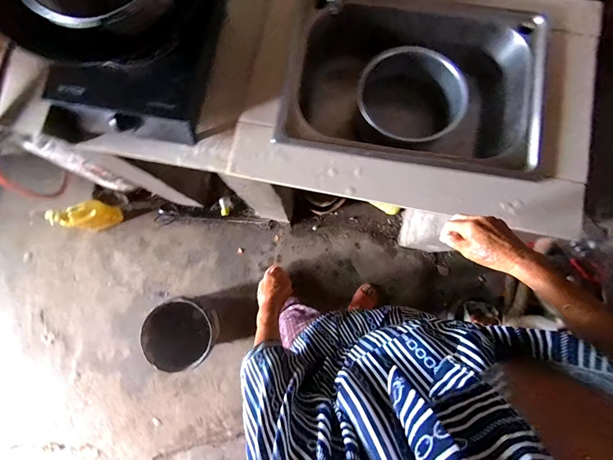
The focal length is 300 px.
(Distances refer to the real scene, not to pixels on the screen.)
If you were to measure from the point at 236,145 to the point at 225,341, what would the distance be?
86.6 centimetres

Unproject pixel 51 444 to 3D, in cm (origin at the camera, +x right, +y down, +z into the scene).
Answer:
(-99.4, 83.5, 116.6)

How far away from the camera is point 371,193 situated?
1.945 feet

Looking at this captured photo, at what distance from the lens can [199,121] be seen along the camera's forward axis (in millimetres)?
627

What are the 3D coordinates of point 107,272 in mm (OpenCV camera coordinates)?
(-843, 176, 1249)

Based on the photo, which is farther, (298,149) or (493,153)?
(493,153)

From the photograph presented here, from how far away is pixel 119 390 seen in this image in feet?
3.953

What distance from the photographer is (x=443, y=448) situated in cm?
14.3

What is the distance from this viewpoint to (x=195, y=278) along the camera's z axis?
1.247 meters

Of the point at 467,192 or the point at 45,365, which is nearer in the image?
the point at 467,192

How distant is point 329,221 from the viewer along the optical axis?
131.6 cm

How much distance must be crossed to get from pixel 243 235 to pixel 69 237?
0.738 metres

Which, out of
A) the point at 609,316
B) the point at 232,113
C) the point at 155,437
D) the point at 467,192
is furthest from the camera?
the point at 155,437

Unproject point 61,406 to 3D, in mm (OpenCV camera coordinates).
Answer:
(-978, 700, 1190)

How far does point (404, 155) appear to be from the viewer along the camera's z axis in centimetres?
58.3

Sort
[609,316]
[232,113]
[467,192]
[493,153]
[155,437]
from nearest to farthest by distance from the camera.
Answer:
1. [609,316]
2. [467,192]
3. [232,113]
4. [493,153]
5. [155,437]

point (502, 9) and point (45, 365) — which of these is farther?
point (45, 365)

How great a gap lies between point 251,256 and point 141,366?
2.038 ft

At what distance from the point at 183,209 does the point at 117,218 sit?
268mm

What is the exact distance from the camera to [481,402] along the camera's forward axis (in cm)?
17.0

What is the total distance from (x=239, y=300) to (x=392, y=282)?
651 mm

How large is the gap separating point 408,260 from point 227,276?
30.43 inches

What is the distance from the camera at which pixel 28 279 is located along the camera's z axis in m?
1.245
